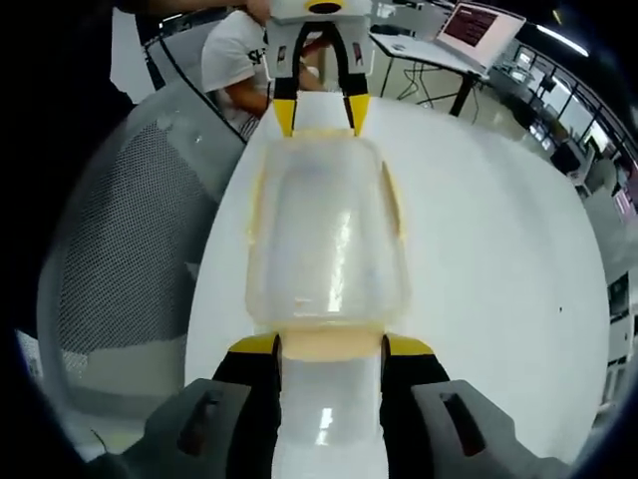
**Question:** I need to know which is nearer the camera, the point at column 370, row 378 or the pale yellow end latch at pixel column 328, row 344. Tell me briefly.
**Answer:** The pale yellow end latch at pixel column 328, row 344, by the look of it.

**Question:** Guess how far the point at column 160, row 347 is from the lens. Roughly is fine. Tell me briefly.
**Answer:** Estimated at 17 centimetres.

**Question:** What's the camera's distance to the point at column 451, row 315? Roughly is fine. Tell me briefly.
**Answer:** 20 centimetres from the camera.

